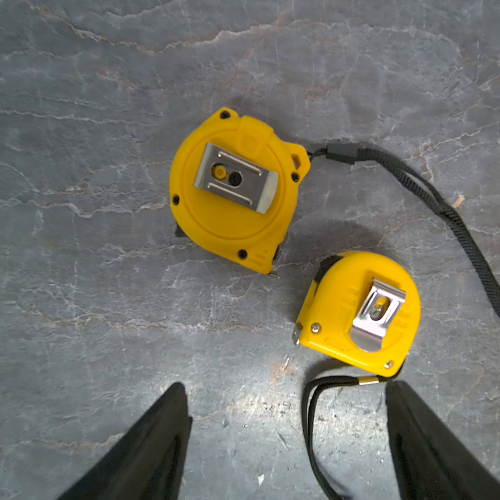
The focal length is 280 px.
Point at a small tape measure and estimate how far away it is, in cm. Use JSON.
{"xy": [236, 176], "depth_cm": 12.3}
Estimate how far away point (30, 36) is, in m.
0.14
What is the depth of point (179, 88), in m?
0.14
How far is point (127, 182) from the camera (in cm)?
14.4
